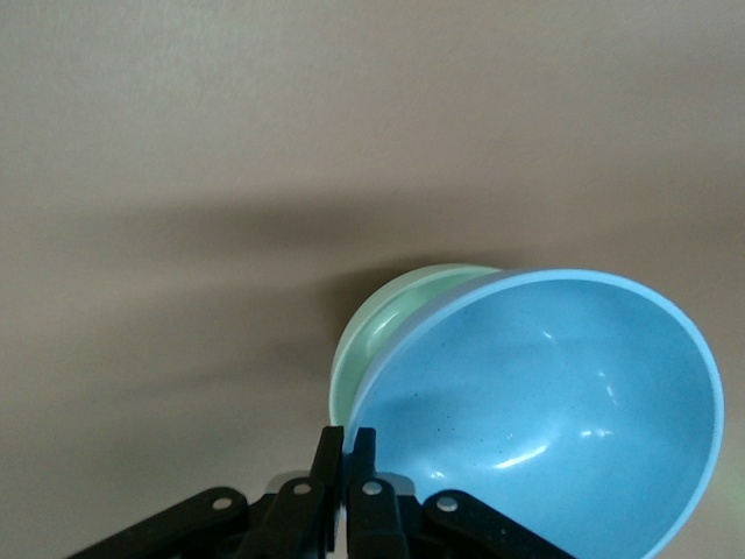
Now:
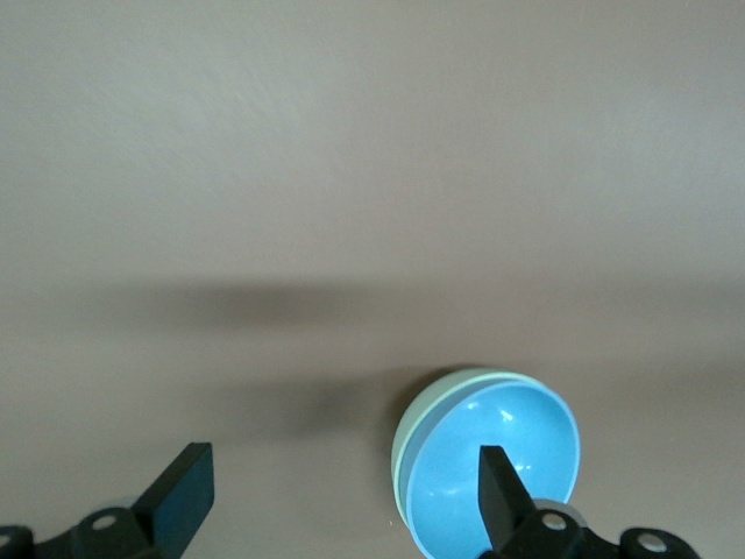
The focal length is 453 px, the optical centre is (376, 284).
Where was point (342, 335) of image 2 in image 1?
[249, 243]
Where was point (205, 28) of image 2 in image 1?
out of view
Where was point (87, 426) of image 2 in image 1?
out of view
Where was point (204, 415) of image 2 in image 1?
[86, 363]
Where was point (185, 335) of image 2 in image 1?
[29, 266]
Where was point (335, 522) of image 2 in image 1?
[287, 464]
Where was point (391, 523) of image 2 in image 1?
hidden
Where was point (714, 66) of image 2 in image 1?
out of view
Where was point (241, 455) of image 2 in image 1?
[150, 405]
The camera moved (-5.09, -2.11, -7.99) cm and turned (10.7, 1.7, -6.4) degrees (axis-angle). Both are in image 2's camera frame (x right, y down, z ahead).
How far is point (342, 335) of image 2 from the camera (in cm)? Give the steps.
In image 1: (249, 243)
Lens distortion: small
Corrected for the turn = (249, 243) rotated by (-10.7, -1.7, 6.4) degrees = (235, 313)
Parallax in x = 235 - 342 = -107 px
Pixels from centre = 235 - 376 = -141 px
Depth = (focal length × move right - pixels from centre × move ahead) / parallax = (453 × (-5.09) - (-141) × (-7.99)) / (-107) = (-2305.77 - 1126.59) / (-107) = -3432.36 / (-107) = 32.1 cm
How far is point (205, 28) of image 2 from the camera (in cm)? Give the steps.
In image 1: out of view, so can't triangulate
Depth ≈ 26.1 cm
